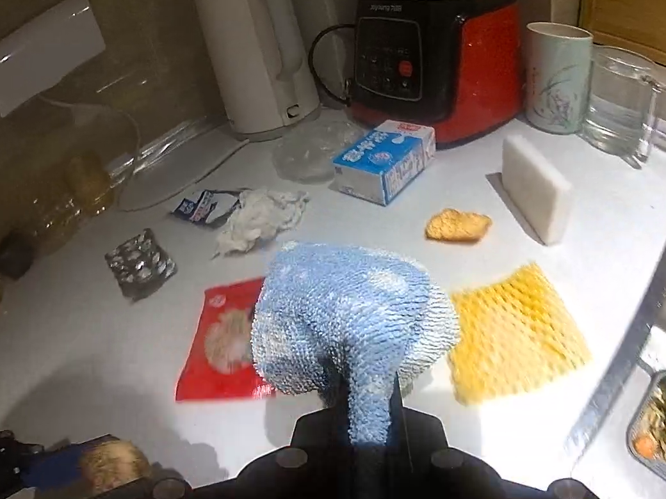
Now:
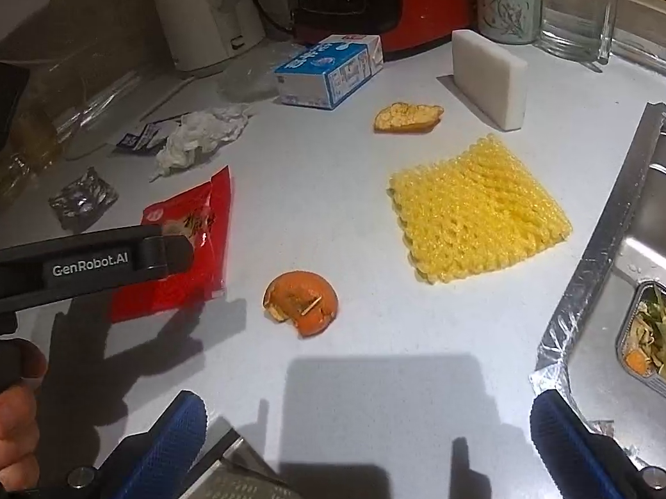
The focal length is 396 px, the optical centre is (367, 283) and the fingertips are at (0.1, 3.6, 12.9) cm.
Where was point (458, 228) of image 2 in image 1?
[495, 357]
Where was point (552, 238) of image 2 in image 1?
[574, 368]
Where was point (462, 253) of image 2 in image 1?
[495, 381]
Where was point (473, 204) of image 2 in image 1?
[511, 333]
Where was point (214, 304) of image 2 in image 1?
[275, 401]
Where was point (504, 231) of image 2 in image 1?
[534, 362]
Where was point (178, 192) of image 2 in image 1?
[240, 280]
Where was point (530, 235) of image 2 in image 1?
[555, 366]
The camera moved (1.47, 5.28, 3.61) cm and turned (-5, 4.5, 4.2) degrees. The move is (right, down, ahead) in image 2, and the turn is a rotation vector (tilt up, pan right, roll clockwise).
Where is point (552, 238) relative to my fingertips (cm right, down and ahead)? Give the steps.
Same point in image 1: (574, 368)
Lens distortion: too large to triangulate
Depth by eye ≈ 21.6 cm
Right of the camera ≈ 11.0 cm
Down from the camera ≈ -2.7 cm
Offset = (right, down, depth) − fingertips = (11.0, -2.7, 21.6) − (0.1, 3.6, 12.9) = (10.9, -6.3, 8.7) cm
Is that point where the fingertips would close? no
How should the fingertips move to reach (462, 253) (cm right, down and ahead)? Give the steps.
Same point in image 1: (495, 381)
Lens distortion: too large to triangulate
Depth by eye ≈ 21.4 cm
Right of the camera = (x − centre x) × depth / focal length = (462 − 367) × 21.4 / 396 = 5.1 cm
Down from the camera = (y − centre y) × depth / focal length = (253 − 283) × 21.4 / 396 = -1.6 cm
Offset = (right, down, depth) − fingertips = (5.1, -1.6, 21.4) − (0.1, 3.6, 12.9) = (5.0, -5.2, 8.5) cm
Is that point where the fingertips would close? no
